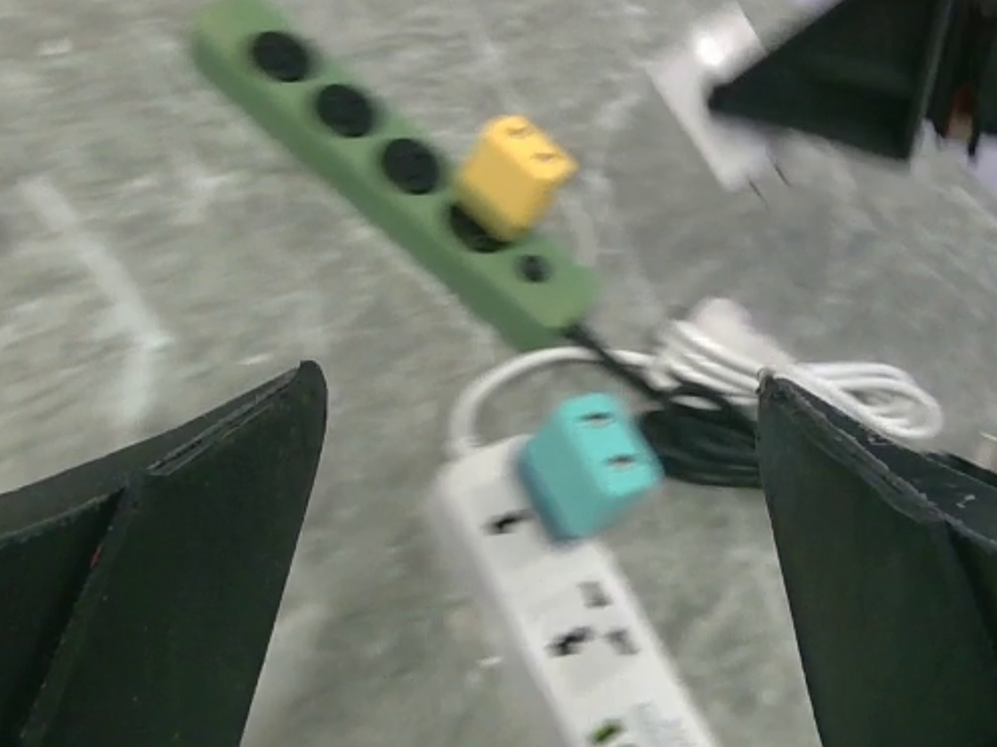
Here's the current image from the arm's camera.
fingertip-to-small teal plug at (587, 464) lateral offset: right by 1.1 centimeters
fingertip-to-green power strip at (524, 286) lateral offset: left by 1.8 centimeters
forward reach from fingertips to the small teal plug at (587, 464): 4.9 centimeters
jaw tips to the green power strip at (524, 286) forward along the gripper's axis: 16.2 centimeters
